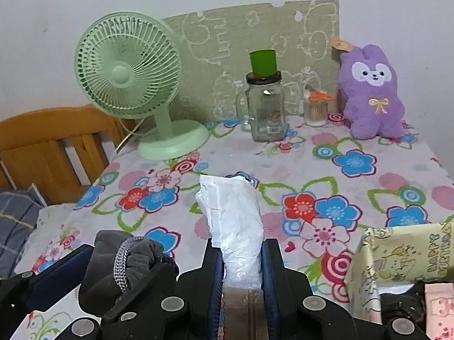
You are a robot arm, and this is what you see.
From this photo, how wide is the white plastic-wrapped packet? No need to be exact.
2 cm
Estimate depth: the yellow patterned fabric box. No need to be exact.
24 cm
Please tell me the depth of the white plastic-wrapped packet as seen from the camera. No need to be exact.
13 cm
